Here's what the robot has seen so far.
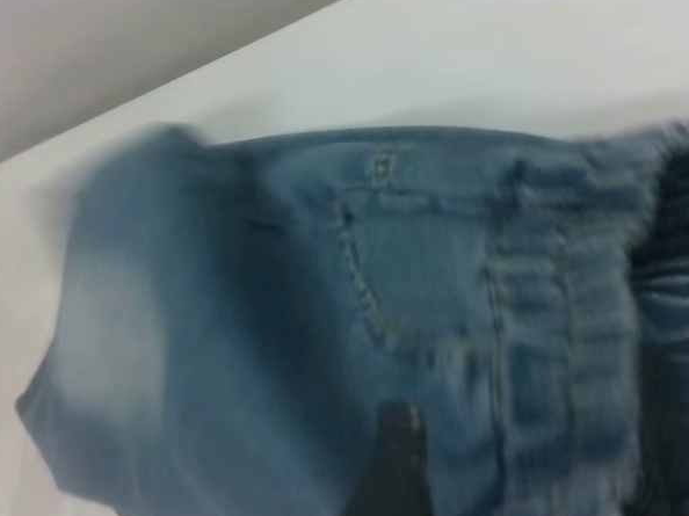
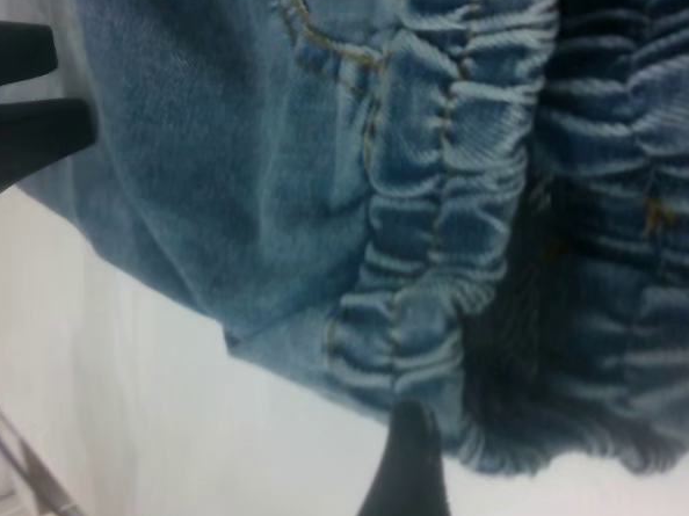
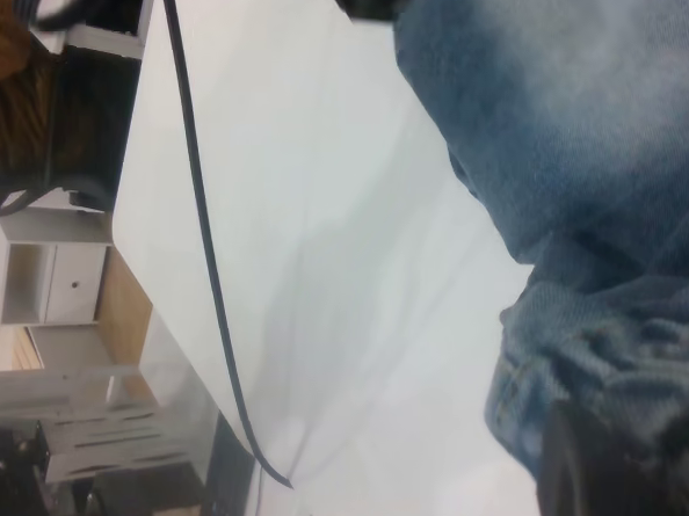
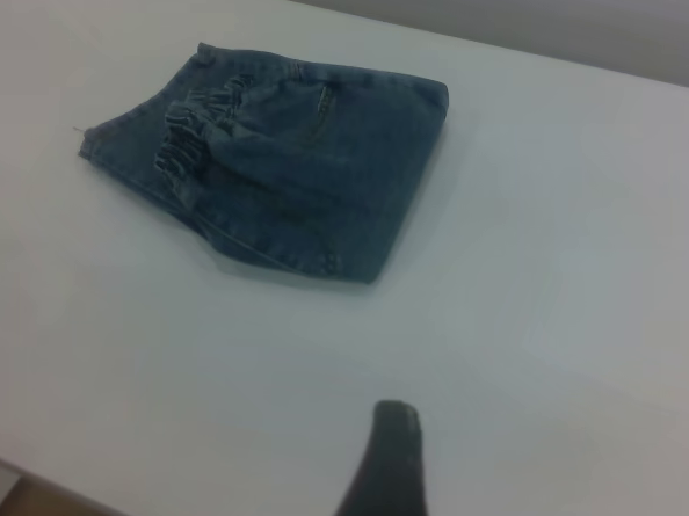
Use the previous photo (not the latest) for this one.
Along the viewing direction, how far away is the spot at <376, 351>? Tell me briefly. Somewhere near 463 millimeters.
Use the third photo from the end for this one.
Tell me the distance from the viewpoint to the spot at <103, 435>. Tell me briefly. Approximately 548 millimeters.
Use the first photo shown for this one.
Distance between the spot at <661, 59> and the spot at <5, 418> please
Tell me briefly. roughly 574 millimeters
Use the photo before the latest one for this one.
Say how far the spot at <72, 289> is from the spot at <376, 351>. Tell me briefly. I get 3402 millimeters.
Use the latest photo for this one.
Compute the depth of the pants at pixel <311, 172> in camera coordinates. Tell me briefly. Estimated at 581 millimeters.
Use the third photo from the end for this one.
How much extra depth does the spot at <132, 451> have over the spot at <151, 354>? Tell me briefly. The spot at <132, 451> is farther by 75 millimeters.
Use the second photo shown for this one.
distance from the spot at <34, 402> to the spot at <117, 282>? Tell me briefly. The distance is about 354 millimeters.
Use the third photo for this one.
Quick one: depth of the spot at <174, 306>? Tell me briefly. Its depth is about 732 millimeters.
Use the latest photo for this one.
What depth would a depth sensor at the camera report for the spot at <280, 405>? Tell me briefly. The depth is 472 millimeters.
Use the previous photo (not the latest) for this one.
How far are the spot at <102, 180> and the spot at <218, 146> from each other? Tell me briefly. Around 1383 millimeters, point to point.
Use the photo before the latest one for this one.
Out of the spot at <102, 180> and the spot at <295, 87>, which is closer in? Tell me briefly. The spot at <295, 87> is closer.
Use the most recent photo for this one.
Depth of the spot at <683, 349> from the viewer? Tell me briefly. About 496 millimeters from the camera.
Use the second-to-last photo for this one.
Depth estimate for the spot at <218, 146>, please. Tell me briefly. 663 millimeters from the camera.
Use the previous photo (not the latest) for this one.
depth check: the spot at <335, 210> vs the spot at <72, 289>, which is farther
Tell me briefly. My answer is the spot at <72, 289>.
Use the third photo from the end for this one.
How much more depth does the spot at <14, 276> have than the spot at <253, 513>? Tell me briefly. 289 millimeters farther.
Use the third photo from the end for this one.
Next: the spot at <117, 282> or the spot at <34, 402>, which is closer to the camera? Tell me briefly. The spot at <117, 282> is closer to the camera.
